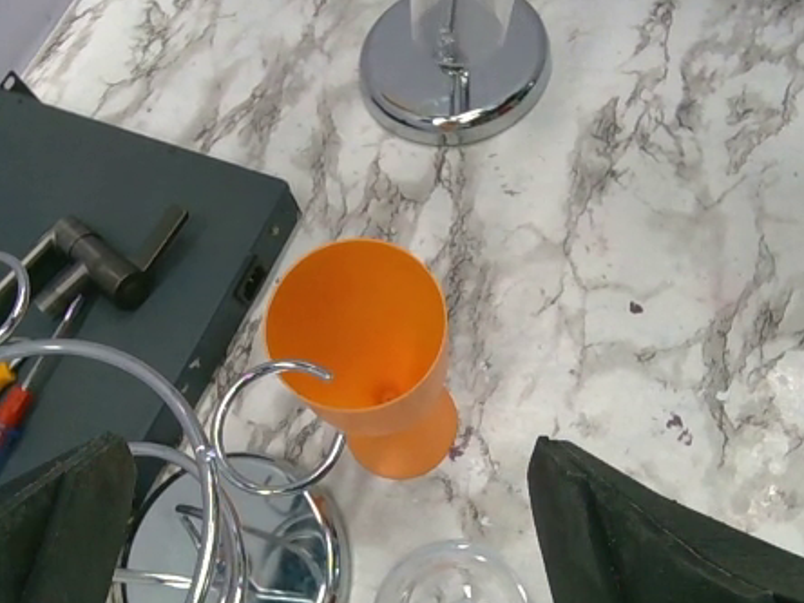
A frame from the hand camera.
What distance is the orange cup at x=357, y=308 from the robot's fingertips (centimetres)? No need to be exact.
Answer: about 23 cm
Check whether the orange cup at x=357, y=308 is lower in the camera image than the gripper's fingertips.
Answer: no
